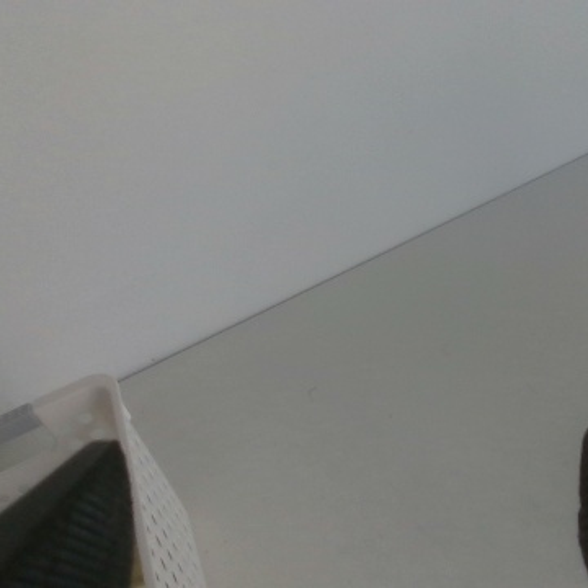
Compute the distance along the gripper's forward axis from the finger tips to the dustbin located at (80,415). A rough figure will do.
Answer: 33 cm.
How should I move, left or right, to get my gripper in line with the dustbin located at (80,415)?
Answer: Left.
